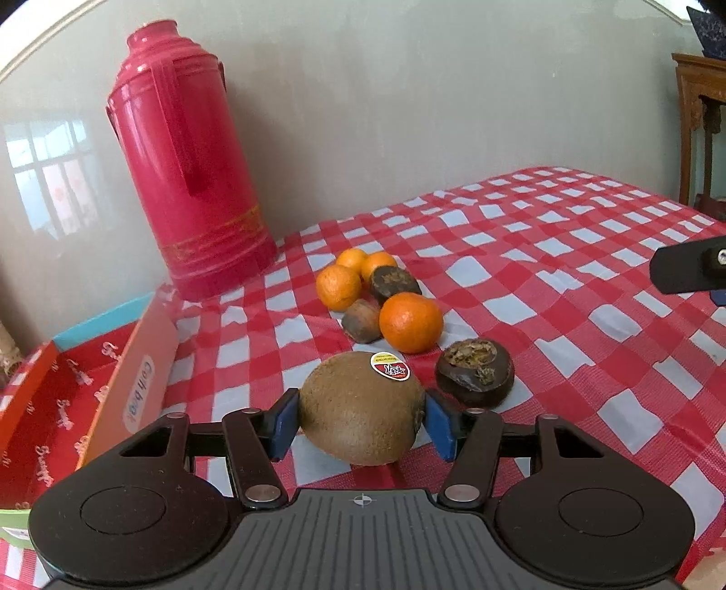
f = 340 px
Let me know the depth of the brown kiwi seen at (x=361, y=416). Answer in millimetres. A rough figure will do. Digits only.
120
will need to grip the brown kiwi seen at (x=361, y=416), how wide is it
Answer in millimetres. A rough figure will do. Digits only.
50
